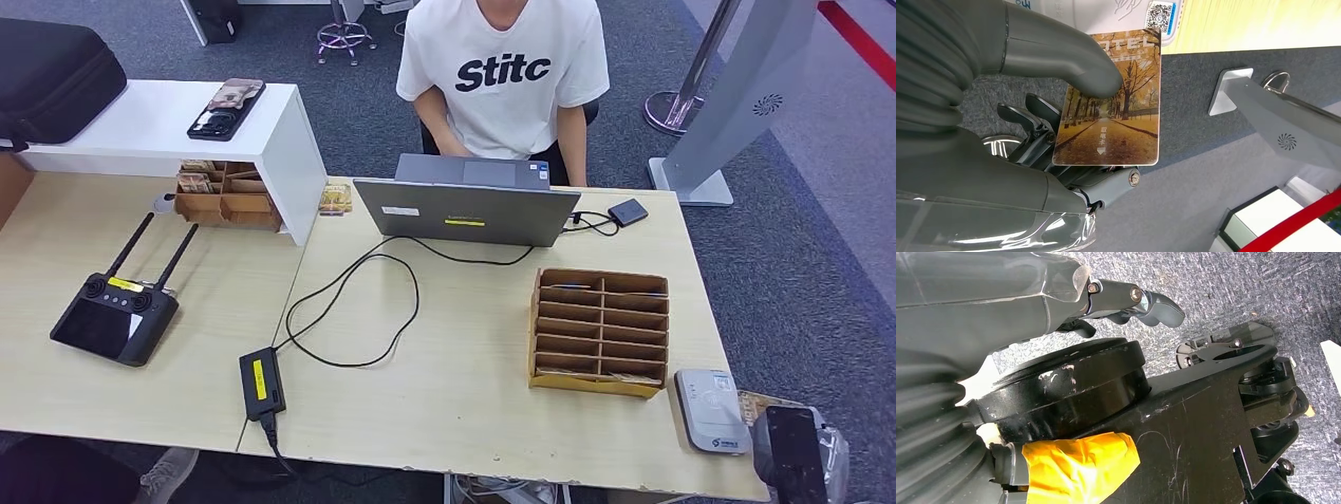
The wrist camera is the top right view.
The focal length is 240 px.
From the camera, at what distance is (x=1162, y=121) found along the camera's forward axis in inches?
60.41

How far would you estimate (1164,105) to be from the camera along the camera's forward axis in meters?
1.452

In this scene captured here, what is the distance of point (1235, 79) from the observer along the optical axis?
5.129 feet
